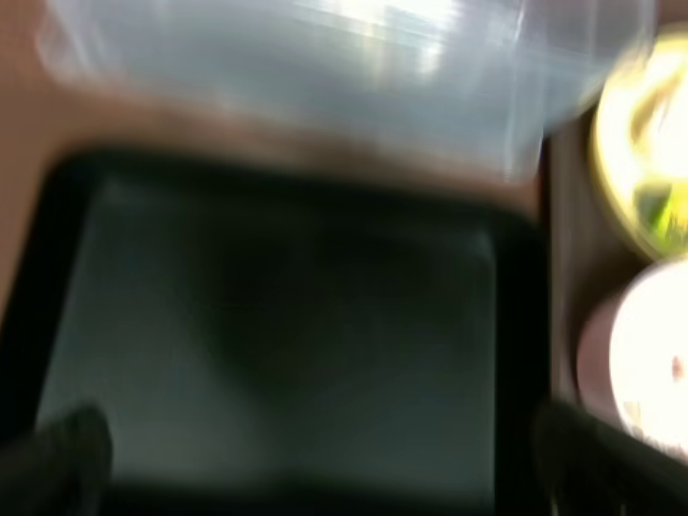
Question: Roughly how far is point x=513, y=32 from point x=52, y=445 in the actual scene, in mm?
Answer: Just about 368 mm.

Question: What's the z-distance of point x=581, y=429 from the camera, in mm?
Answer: The depth is 77 mm.

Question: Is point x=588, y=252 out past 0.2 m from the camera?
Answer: yes

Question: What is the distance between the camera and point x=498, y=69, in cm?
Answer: That's 32.9 cm.

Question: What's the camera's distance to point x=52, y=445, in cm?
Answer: Roughly 7.5 cm.

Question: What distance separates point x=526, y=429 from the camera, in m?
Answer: Maybe 0.258 m.

